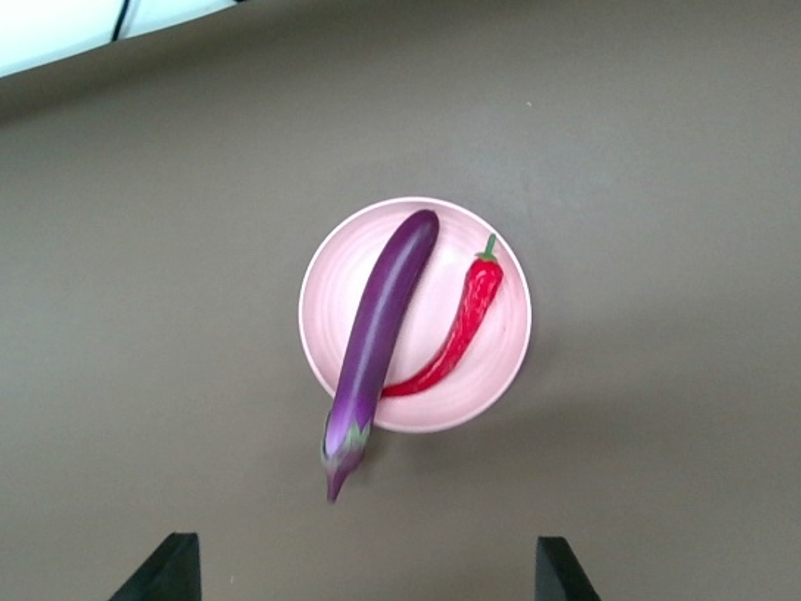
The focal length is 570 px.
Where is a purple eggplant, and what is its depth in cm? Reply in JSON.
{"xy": [380, 327], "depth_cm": 46.4}
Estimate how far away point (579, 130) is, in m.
0.469
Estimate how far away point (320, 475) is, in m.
0.534
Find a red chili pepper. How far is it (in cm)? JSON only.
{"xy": [458, 333], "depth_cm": 47.9}
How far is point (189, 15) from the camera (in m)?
0.506
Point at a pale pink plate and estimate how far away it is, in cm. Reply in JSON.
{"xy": [323, 289], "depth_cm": 49.8}
